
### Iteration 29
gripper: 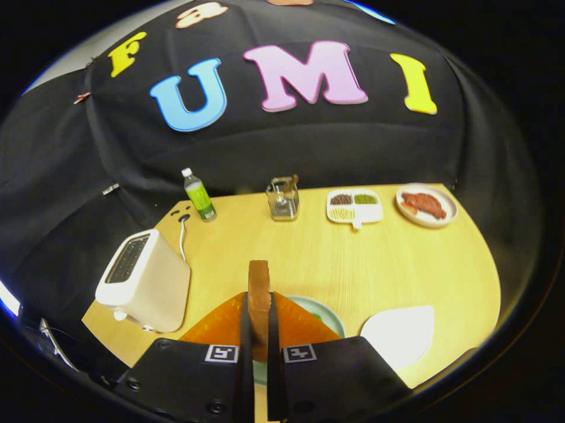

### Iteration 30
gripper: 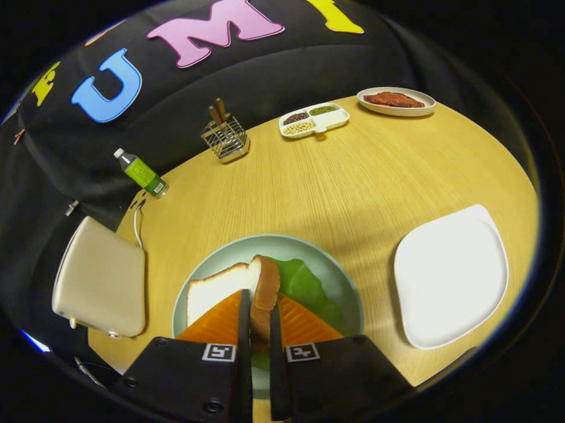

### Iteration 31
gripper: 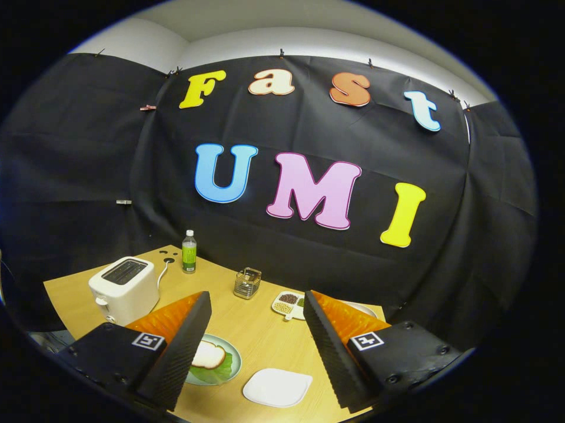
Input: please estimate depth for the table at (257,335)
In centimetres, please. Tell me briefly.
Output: Looks like 45.3 centimetres.
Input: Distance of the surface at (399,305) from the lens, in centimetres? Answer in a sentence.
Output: Its depth is about 71.9 centimetres.
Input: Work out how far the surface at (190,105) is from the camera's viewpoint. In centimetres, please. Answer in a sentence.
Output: The surface at (190,105) sits about 88.5 centimetres away.
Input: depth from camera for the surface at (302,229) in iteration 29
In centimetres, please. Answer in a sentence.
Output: It's roughly 52.2 centimetres from the lens.
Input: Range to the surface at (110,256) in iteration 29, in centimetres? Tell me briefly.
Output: Approximately 71.1 centimetres.
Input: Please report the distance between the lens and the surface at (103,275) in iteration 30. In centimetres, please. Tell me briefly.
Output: Somewhere near 17.2 centimetres.
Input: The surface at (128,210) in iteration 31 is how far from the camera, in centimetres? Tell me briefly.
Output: 98.2 centimetres, roughly.
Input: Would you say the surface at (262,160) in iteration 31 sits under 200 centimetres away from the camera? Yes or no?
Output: Yes.
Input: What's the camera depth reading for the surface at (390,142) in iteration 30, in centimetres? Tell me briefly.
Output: Close to 26.2 centimetres.
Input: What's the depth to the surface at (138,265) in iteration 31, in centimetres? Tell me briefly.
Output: 42.9 centimetres or so.
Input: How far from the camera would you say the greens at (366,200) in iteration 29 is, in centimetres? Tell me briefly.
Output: Close to 54.3 centimetres.
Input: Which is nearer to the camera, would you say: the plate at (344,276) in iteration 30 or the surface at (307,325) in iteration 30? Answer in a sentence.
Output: The surface at (307,325) in iteration 30 is closest.
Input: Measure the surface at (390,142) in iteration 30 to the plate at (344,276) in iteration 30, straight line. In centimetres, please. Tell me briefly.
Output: 25.5 centimetres or so.
